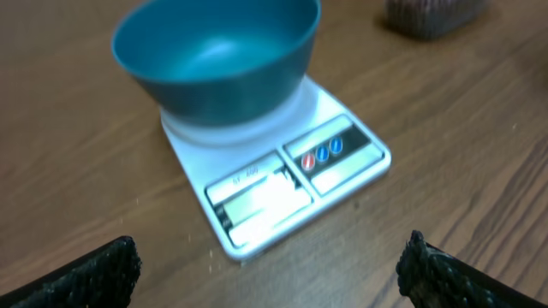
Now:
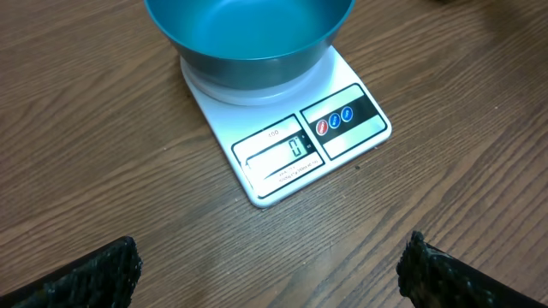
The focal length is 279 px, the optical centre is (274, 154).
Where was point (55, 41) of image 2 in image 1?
[52, 111]
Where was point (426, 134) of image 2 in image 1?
[436, 162]
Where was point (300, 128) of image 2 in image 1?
[283, 164]
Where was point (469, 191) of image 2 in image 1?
[508, 223]
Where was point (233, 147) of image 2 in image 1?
[206, 190]
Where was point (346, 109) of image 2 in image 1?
[334, 140]
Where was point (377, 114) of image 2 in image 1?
[370, 142]
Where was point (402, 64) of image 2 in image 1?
[395, 96]
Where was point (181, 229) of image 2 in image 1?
[142, 295]
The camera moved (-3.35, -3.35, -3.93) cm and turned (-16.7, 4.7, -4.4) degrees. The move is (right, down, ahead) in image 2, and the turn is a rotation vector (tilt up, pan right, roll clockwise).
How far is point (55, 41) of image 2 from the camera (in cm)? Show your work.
Same point in image 1: (52, 111)
Lens distortion: small
Without the rotation = (52, 111) rotated by (16.7, -4.7, 4.4) degrees = (-8, -8)
Disparity in x = -8 − 55 = -63 px
Pixels from centre = -8 − 274 = -282 px
Depth = (focal length × move right − pixels from centre × move ahead) / disparity = (279 × (-3.35) − (-282) × (-3.93)) / (-63) = (-934.65 − 1108.26) / (-63) = -2042.91 / (-63) = 32.4 cm
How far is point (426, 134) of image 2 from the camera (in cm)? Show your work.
Same point in image 1: (436, 162)
Lens distortion: small
Without the rotation = (436, 162) rotated by (16.7, -4.7, 4.4) degrees = (413, 92)
Disparity in y = 92 − 134 = -42 px
Pixels from centre = 92 − 154 = -62 px
Depth = (focal length × move down − pixels from centre × move ahead) / disparity = (279 × (-3.35) − (-62) × (-3.93)) / (-42) = (-934.65 − 243.66) / (-42) = -1178.31 / (-42) = 28.1 cm
